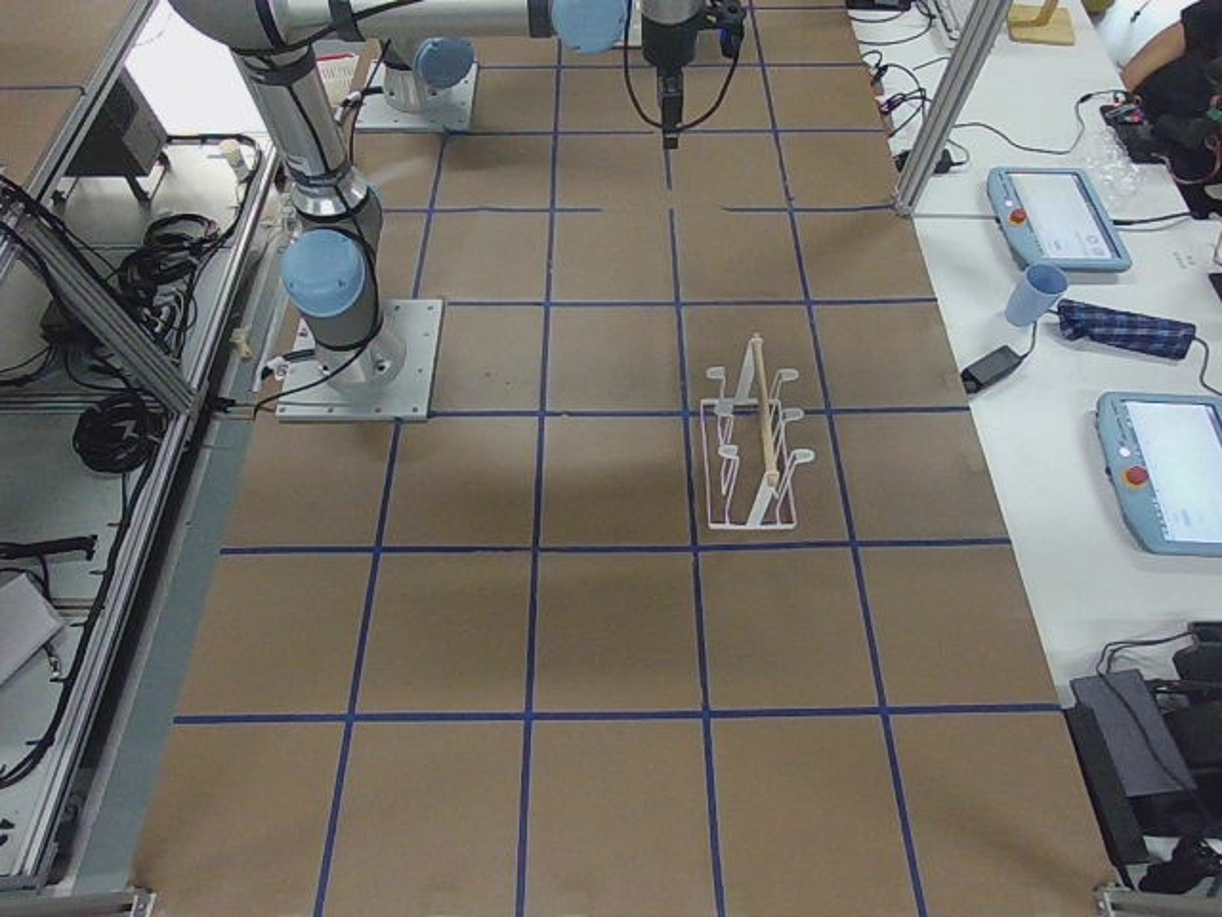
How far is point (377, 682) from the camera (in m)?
0.973
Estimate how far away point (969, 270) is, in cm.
144.1
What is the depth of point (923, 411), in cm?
117.8
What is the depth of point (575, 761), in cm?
91.8
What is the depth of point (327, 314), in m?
1.045
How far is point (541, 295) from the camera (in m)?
1.312
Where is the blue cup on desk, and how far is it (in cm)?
(1041, 285), 131.4 cm
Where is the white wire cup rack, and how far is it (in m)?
(760, 453), 0.937 m
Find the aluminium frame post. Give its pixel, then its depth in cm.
(976, 41), 110.3 cm
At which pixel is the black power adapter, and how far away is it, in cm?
(976, 377), 128.7 cm
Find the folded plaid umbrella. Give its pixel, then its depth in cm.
(1083, 321), 132.6 cm
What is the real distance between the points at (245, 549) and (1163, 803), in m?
1.304
